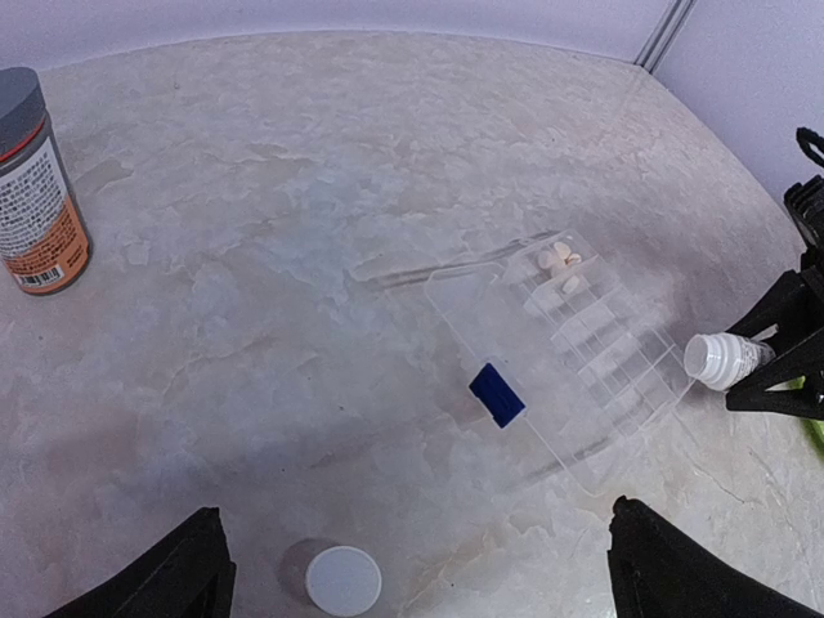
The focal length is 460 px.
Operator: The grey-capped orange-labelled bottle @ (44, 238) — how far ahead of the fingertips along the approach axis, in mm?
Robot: About 96 mm.
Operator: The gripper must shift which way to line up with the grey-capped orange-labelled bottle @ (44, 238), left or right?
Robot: Left.
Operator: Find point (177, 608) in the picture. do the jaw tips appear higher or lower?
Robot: Higher.
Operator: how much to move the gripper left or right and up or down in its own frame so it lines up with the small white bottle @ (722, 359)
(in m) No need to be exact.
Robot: 0.17 m right; 0.03 m down.
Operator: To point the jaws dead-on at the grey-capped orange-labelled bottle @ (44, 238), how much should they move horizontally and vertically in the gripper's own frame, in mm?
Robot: 171 mm left; 46 mm up.
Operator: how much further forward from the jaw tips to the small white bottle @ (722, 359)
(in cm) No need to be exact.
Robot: About 12 cm.
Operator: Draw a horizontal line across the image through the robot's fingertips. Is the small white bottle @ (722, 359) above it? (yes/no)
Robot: Yes.
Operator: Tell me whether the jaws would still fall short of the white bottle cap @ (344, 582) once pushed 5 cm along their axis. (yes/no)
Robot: No.
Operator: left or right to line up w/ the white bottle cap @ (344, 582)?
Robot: Left.
